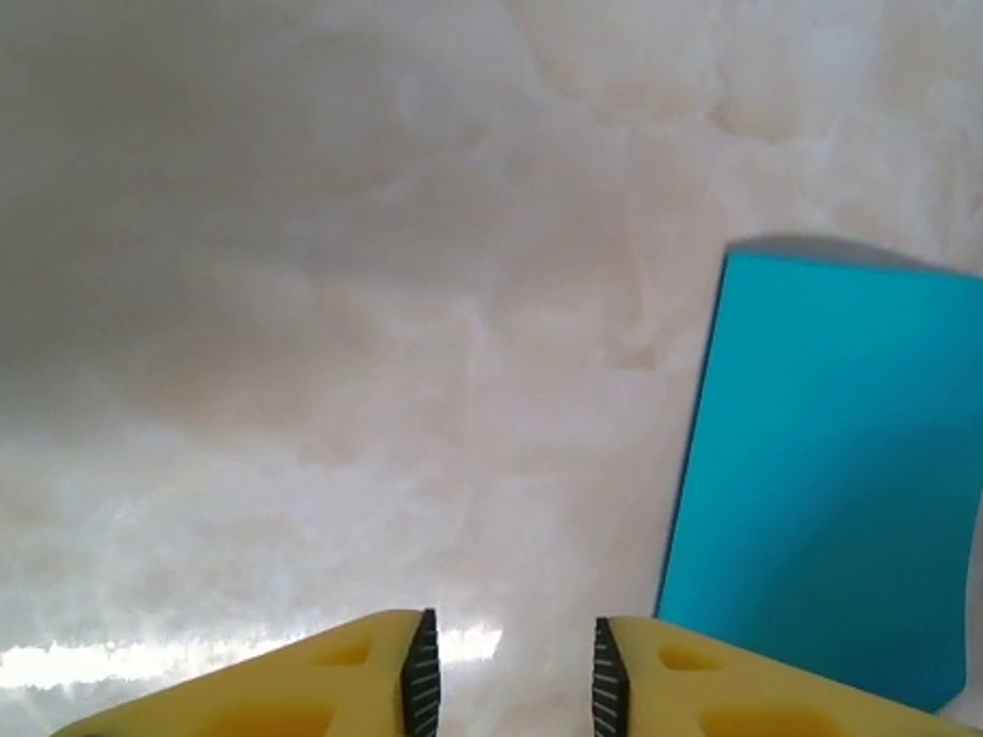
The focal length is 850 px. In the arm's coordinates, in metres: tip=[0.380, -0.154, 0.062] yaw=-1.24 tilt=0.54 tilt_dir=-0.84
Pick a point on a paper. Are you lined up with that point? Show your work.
Paper: pixel (839, 467)
Spot straight below the gripper: (370, 494)
Gap right in the picture: about 0.105 m
Gap up in the picture: about -0.016 m (measured in the arm's xy plane; from this camera angle, the point appears above the landing spot)
Picture right, in the arm's axes = (cos(yaw), sin(yaw)) = (cos(-1.24), sin(-1.24)) = (0.325, -0.946)
Picture up, in the arm's axes = (-sin(yaw), cos(yaw)) = (0.946, 0.325)
Move = gap right * picture right + gap up * picture up = 0.105 * (0.325, -0.946) + (-0.016) * (0.946, 0.325) = (0.019, -0.105) m
Goal = tip + move = (0.380, -0.154) + (0.019, -0.105) = (0.399, -0.259) m
Distance to move = sqrt(0.019^2 + (-0.105)^2) = 0.107 m
Lined up (within 0.02 m)? 0.107 >= 0.02, so no
